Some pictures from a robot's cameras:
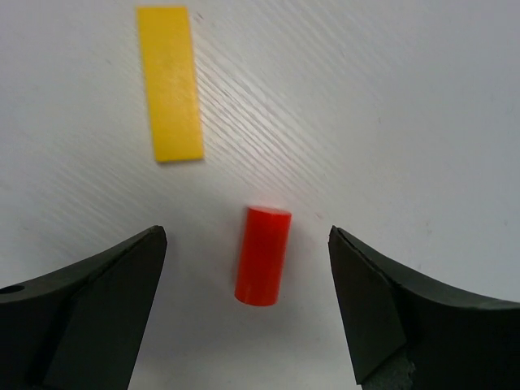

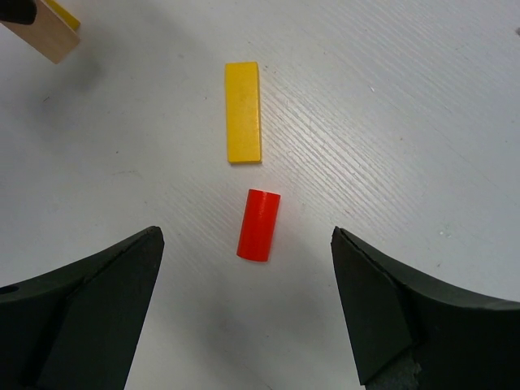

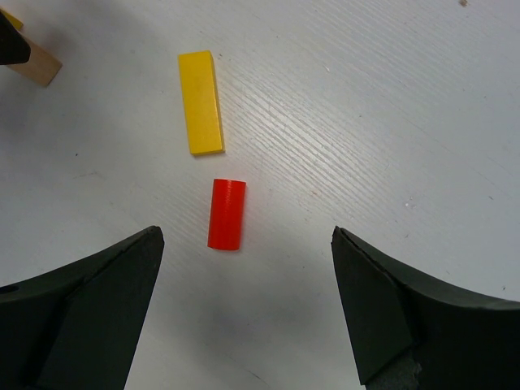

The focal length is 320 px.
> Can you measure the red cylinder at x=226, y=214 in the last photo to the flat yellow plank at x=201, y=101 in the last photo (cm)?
~8.5 cm
